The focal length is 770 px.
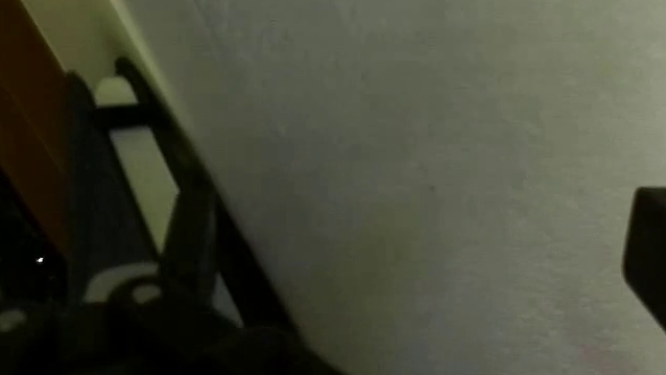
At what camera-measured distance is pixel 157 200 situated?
0.572ft

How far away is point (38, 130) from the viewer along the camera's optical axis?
321 mm

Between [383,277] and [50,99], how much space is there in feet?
0.547

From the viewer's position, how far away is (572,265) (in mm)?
278

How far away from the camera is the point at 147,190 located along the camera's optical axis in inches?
6.85

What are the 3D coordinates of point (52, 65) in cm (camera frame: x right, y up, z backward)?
(-11.4, 5.0, -30.2)

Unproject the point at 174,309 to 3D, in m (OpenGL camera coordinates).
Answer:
(-0.023, -0.018, -0.112)

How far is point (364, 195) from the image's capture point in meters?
0.220

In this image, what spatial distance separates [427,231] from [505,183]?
3.2cm

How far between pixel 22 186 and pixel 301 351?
30.1 centimetres

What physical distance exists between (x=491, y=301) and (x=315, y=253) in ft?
0.251

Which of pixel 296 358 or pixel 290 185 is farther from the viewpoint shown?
pixel 290 185

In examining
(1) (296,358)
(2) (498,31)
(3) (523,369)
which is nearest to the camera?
(1) (296,358)

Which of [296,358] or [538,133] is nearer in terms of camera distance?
[296,358]

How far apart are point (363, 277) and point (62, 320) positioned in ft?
0.411

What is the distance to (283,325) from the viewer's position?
0.217m

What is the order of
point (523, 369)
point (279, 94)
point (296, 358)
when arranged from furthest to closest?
point (523, 369)
point (279, 94)
point (296, 358)

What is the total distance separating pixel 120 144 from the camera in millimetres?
176

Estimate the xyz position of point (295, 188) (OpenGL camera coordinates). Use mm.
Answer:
(-10, 0, -205)

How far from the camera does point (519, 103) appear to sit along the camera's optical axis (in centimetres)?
24.1

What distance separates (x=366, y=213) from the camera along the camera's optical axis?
22.2cm

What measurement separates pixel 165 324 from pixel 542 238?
0.184m
